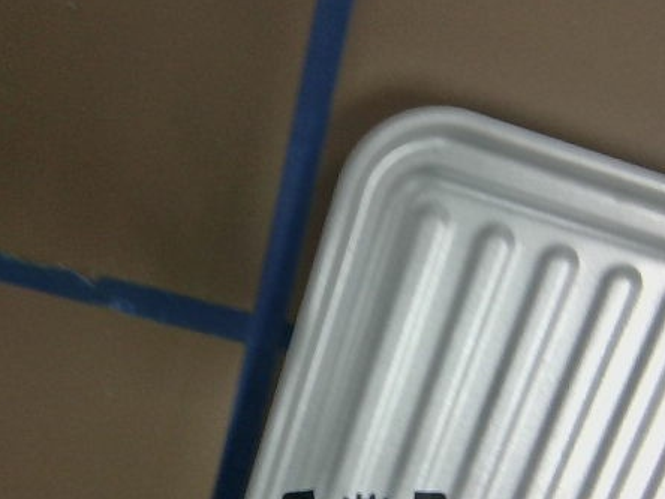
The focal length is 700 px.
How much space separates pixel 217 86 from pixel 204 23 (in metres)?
0.018

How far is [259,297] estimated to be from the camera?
0.224m

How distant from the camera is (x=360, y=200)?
209 millimetres

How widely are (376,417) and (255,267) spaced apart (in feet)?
0.205

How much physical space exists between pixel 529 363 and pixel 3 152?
17.8cm

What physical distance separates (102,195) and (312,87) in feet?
0.239

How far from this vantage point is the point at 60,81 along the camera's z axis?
0.690ft

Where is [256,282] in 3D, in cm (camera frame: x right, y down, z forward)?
(-2.4, 1.1, 22.3)

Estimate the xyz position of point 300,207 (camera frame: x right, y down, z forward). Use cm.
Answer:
(-1.0, -1.3, 22.0)

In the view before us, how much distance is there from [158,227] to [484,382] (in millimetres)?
116

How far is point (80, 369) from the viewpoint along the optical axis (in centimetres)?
22.4

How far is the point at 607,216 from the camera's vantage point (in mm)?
217

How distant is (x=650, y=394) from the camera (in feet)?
0.758

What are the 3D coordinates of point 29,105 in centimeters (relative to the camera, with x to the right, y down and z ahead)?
(-9.2, -4.4, 21.1)

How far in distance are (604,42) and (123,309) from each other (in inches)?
6.71

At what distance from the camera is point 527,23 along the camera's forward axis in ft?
0.704

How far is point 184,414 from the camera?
8.98 inches

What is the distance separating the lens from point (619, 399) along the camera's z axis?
0.231m
